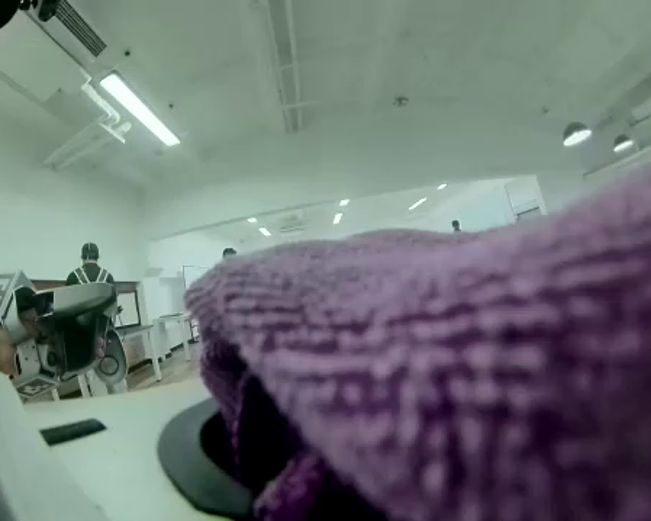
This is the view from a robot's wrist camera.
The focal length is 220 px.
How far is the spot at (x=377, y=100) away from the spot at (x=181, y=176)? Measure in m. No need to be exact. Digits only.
3.6
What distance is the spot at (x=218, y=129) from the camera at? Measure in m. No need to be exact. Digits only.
2.9
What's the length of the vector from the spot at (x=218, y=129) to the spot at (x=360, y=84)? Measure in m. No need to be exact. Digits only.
2.3
